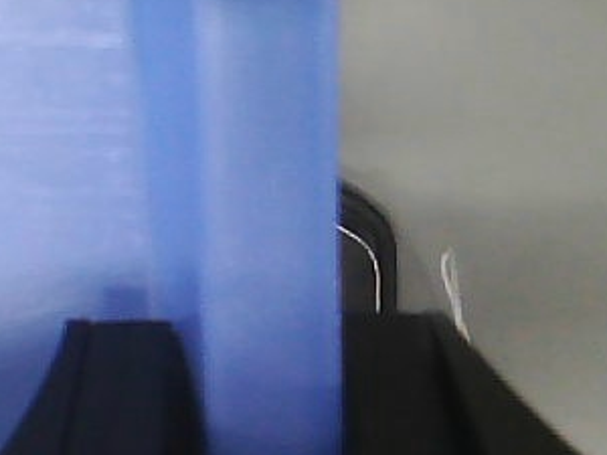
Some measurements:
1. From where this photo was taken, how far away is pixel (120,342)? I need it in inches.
Looks like 4.2 inches.
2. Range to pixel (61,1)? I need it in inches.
The camera is 5.1 inches from pixel (61,1).
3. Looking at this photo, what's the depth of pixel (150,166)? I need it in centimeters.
The depth is 13.8 centimeters.
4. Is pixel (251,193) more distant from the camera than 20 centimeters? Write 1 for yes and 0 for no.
0
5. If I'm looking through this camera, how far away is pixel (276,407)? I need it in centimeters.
Around 10.4 centimeters.
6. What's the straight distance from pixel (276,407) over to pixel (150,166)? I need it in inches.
roughly 1.8 inches
